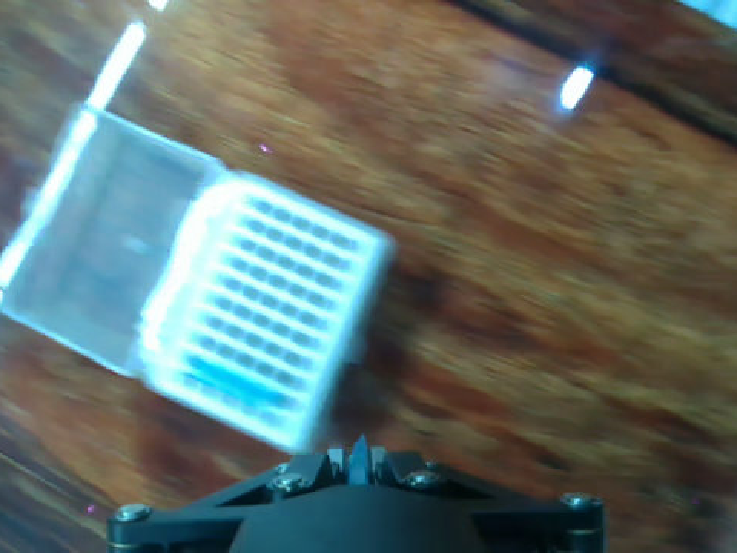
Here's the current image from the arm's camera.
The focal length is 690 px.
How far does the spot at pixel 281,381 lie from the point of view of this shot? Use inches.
13.4 in
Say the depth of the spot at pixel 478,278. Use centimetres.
39.7 cm
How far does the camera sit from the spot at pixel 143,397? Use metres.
0.401 m
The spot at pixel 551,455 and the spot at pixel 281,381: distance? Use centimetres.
16.1 cm
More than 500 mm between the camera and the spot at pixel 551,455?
No
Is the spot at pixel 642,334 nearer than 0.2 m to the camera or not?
No
